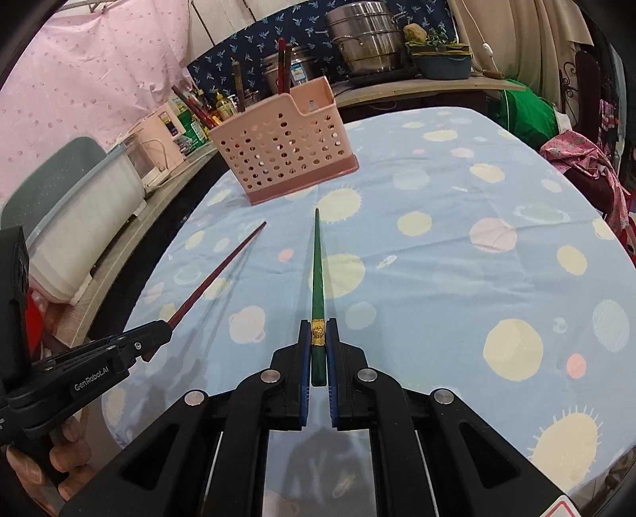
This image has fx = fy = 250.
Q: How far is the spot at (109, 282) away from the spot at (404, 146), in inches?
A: Roughly 21.9 in.
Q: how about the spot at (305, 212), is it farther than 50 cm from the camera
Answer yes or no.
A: no
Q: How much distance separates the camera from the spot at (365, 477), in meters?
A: It's about 0.105 m away.
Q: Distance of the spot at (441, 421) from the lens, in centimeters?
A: The depth is 5.1 cm.
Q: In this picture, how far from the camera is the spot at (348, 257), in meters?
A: About 0.231 m.
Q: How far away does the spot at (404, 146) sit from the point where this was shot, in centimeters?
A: Looks like 34.6 cm.
